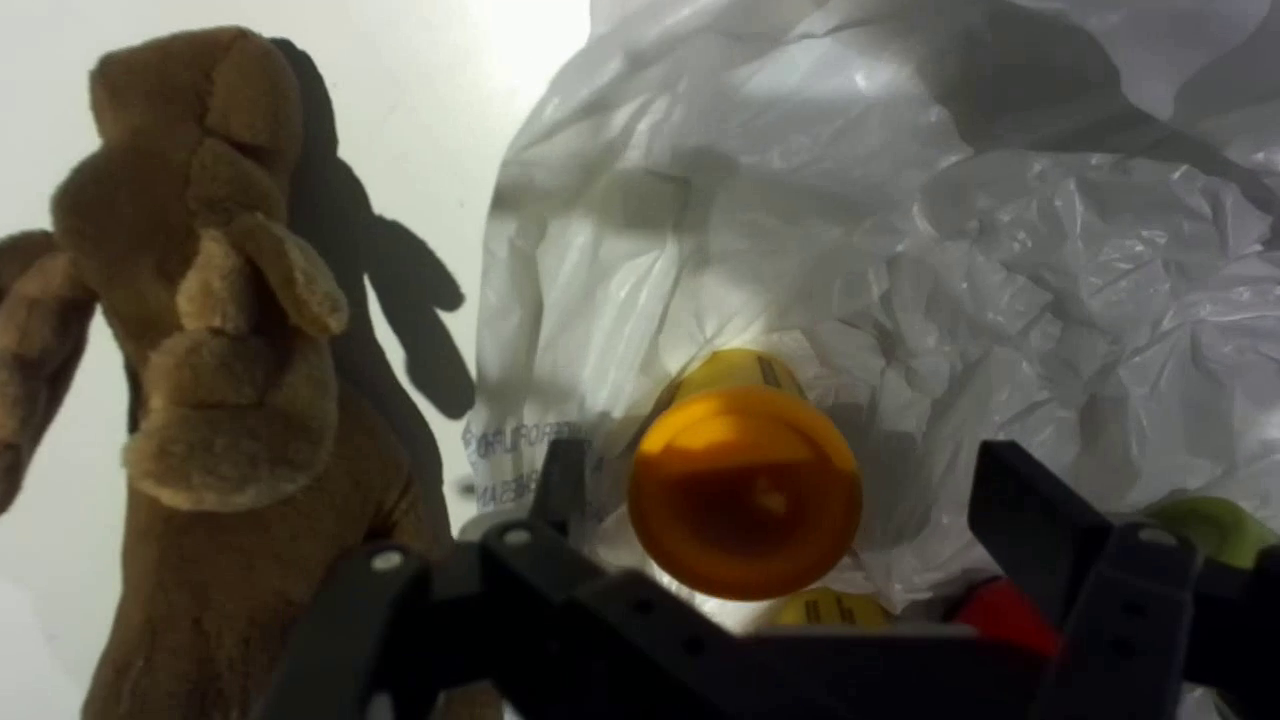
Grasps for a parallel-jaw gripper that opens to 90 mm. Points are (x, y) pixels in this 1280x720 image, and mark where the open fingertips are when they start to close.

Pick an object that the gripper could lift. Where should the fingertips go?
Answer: [[125, 416], [345, 355]]

